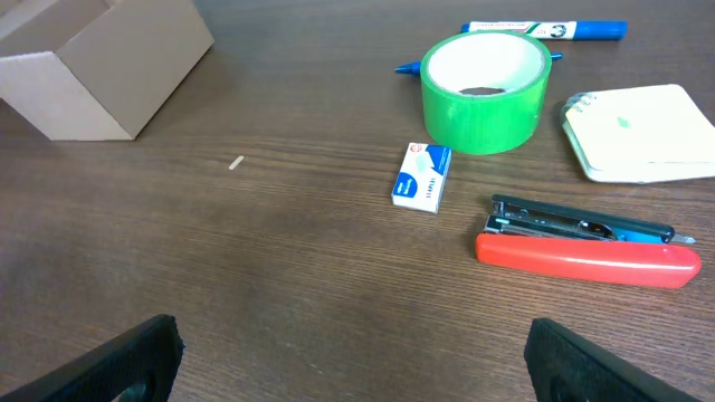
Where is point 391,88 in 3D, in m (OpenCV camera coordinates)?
(0.036, -0.107, 0.348)

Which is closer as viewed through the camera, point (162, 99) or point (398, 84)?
point (398, 84)

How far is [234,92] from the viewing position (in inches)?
16.04

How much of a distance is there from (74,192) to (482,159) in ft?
1.260

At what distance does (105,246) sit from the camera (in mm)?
300

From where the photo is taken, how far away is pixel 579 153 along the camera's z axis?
0.796ft

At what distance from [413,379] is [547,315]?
80mm

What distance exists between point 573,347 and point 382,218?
0.605 feet

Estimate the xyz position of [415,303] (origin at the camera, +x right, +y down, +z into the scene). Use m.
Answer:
(0.036, 0.061, 0.215)

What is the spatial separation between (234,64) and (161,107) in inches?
4.00

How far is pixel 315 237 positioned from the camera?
0.260 metres

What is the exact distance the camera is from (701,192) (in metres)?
0.218

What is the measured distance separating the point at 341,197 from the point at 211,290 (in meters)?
0.114

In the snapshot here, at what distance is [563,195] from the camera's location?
0.776 feet

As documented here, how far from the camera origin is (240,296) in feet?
0.798

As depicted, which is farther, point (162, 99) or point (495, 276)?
point (162, 99)

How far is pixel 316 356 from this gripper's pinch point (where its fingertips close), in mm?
128

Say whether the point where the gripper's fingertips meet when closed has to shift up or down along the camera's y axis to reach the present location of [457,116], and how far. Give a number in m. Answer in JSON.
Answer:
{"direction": "up", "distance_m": 0.093}

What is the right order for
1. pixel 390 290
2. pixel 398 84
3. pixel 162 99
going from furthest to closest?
1. pixel 162 99
2. pixel 398 84
3. pixel 390 290

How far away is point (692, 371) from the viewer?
0.167 metres

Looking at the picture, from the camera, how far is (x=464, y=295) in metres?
0.211

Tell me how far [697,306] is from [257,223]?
269 mm

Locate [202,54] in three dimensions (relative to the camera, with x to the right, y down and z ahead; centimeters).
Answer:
(-19.9, -19.2, 47.4)

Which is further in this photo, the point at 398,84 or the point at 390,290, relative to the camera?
the point at 398,84

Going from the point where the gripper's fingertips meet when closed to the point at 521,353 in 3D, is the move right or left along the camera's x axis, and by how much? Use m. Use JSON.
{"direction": "right", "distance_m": 0.087}

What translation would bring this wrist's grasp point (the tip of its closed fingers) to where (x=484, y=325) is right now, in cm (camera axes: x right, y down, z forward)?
(7.2, 3.4, 10.4)

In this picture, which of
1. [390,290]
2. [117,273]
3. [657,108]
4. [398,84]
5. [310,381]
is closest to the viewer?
[310,381]
